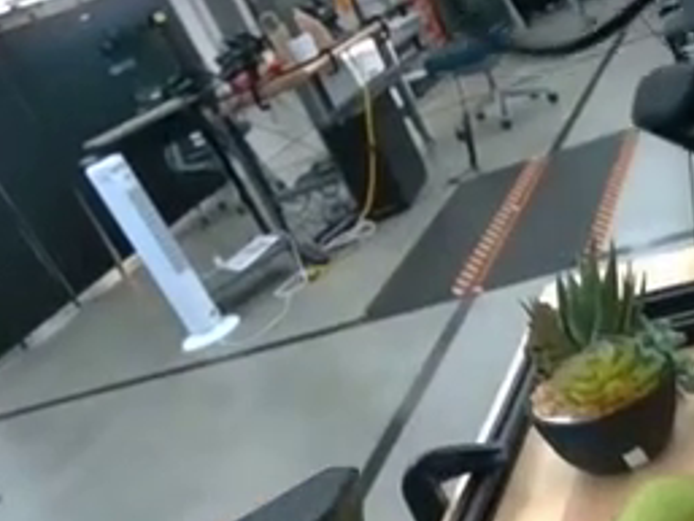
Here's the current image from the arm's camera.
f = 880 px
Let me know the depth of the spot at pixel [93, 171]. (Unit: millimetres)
Approximately 3813 mm.

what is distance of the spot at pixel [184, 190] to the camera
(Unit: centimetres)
Approximately 447.6 cm.

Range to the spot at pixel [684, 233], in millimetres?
Approximately 2695 mm.

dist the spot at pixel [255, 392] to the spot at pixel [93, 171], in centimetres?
Approximately 122.0 cm.

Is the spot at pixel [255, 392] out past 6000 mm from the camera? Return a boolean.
False

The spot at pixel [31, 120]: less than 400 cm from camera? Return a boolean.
False

